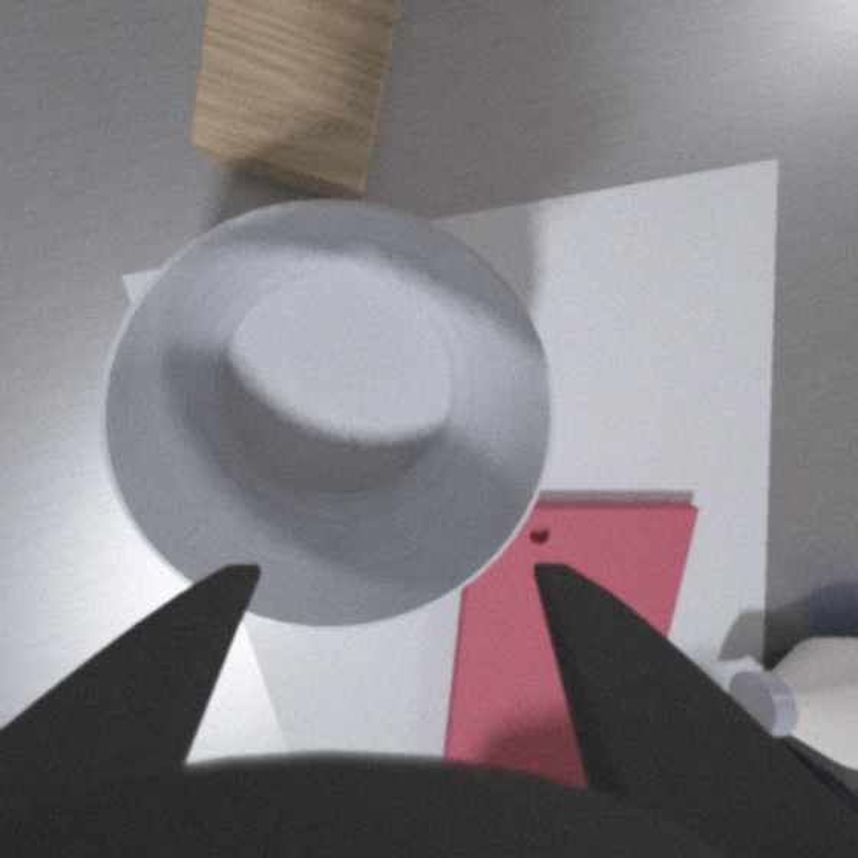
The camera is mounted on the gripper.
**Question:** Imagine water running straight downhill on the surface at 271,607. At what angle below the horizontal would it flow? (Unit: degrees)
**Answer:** 89 deg.

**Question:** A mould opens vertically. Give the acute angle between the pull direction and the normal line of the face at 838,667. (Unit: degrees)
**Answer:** 83 deg.

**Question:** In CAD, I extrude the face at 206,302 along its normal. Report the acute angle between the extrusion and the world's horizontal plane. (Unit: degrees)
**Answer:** 16 deg.

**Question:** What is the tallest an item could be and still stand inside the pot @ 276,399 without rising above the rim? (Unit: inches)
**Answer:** 2.7 in.

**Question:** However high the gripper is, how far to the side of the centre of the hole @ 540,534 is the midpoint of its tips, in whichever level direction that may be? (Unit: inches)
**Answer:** 3.9 in.

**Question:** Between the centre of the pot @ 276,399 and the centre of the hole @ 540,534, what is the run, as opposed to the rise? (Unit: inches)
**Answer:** 4.5 in.

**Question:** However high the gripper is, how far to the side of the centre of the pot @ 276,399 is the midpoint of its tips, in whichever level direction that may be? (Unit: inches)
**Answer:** 0.6 in.

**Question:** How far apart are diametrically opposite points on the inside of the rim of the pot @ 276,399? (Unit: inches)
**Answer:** 4.8 in.

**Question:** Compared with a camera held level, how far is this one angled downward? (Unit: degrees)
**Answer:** 71 deg.

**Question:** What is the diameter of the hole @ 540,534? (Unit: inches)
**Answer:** 0.4 in.

